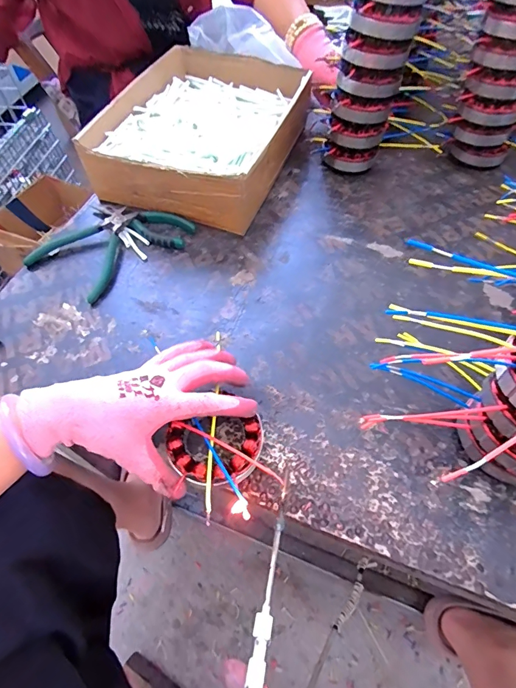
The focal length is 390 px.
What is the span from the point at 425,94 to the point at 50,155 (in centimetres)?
107.7

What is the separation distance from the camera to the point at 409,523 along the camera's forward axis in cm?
33.8

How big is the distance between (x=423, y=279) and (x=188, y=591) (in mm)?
735

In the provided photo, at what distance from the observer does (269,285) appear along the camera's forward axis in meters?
0.492

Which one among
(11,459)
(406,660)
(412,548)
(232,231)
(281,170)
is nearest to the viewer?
(11,459)

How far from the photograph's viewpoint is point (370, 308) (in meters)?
0.476

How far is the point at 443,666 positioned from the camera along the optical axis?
0.705m

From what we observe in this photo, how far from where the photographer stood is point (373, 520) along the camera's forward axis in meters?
0.339

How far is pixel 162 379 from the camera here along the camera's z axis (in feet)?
1.111

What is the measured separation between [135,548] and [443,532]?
0.701m

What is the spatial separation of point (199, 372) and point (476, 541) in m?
0.273

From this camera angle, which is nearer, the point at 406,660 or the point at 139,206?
the point at 139,206

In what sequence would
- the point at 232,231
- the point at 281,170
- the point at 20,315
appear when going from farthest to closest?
the point at 281,170 > the point at 232,231 > the point at 20,315

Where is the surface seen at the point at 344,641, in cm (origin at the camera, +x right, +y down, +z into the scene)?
(15.8, 54.6, 72.4)

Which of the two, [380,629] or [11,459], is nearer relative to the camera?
[11,459]

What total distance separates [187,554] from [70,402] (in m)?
0.664

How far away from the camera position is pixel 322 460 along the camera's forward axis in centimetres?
37.0

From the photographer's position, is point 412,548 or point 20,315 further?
point 20,315

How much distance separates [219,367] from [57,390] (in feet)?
0.444

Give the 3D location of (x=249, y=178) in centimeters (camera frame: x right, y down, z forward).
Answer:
(-1.0, -20.3, 48.3)

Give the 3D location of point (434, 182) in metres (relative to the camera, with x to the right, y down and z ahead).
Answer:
(0.270, -0.247, 0.605)

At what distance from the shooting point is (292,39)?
649 millimetres

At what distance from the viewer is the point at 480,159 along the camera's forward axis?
2.025 ft
